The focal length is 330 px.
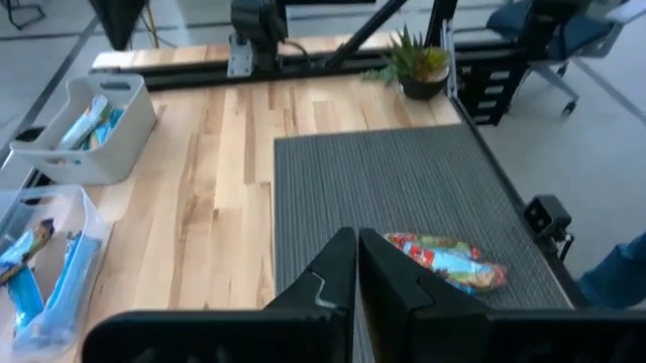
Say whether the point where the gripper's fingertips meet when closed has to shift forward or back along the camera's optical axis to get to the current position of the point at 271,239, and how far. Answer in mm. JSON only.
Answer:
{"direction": "forward", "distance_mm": 350}

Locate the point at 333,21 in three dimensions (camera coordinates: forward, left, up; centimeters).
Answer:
(260.8, -6.3, 130.7)

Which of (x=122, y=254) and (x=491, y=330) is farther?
(x=122, y=254)

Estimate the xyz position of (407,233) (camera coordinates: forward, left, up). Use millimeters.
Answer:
(462, -115, -69)

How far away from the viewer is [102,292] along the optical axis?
0.412 metres

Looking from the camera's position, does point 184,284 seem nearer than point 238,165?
Yes

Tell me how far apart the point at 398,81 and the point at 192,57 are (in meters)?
0.477

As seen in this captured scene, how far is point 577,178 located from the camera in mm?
1583

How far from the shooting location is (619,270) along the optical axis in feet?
3.209

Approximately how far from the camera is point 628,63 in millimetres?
2203

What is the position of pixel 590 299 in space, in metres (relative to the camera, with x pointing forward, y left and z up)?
(1.087, -0.892, -0.388)

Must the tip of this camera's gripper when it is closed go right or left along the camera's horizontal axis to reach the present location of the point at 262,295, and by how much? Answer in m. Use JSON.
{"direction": "left", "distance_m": 0.089}

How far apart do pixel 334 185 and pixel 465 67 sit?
454 mm

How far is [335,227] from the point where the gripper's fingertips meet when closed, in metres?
0.363

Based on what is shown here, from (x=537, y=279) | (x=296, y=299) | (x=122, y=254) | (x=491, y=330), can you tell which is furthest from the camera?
(x=122, y=254)

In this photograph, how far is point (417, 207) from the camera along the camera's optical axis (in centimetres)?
49.0

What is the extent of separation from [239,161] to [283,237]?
0.557 ft

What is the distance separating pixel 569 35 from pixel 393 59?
1570mm

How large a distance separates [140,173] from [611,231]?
1780 mm

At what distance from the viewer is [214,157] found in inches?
22.06

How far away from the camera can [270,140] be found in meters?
0.586

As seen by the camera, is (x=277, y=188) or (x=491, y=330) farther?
(x=277, y=188)

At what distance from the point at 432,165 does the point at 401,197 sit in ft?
0.293

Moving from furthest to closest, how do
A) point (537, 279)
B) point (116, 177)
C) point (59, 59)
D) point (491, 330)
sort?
point (59, 59) → point (116, 177) → point (537, 279) → point (491, 330)

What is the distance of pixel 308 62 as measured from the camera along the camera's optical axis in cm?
71.5

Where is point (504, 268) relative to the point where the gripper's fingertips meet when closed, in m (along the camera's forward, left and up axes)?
(0.291, -0.210, -0.085)

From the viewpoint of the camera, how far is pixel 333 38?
31.41 inches
